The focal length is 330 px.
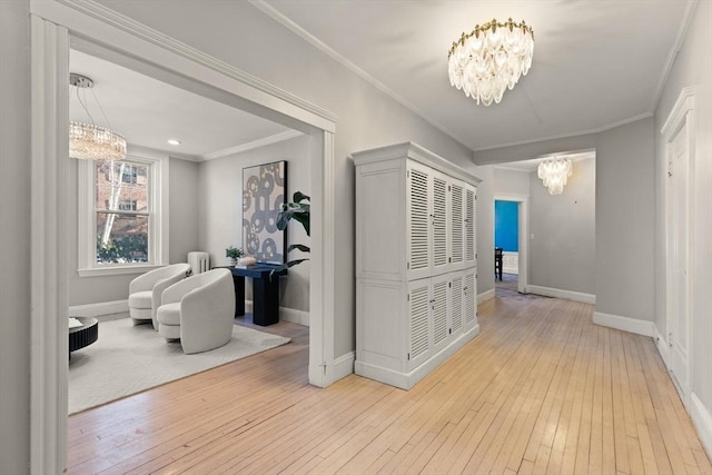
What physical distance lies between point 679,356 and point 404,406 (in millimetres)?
2358

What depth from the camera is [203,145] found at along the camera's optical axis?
5.45 m

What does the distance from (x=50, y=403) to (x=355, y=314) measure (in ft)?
6.94

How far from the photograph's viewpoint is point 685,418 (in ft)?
7.38

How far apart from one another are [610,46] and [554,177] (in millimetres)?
3752

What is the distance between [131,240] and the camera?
5.63 m

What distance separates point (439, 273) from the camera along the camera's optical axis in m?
3.27

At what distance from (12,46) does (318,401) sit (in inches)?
102

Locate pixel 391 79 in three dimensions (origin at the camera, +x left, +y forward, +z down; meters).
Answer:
(-0.35, 3.30, -1.59)

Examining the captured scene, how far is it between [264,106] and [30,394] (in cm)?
195

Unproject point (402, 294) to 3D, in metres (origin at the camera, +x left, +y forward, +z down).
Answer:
(-0.39, 2.76, 0.48)

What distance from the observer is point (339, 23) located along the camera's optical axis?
247 centimetres

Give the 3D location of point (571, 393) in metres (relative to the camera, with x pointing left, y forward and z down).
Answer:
(-1.74, 2.65, 1.26)

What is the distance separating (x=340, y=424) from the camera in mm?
2195

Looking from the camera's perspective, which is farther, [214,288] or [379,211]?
[214,288]

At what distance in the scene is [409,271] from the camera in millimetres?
2781

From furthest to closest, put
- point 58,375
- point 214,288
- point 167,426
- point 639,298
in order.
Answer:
point 639,298
point 214,288
point 167,426
point 58,375

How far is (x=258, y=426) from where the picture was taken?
218 cm

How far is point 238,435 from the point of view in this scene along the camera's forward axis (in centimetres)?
208

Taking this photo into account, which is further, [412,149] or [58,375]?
[412,149]

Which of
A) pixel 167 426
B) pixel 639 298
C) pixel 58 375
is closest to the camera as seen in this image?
pixel 58 375

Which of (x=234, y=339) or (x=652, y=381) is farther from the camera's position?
(x=234, y=339)

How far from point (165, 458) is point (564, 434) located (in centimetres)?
242
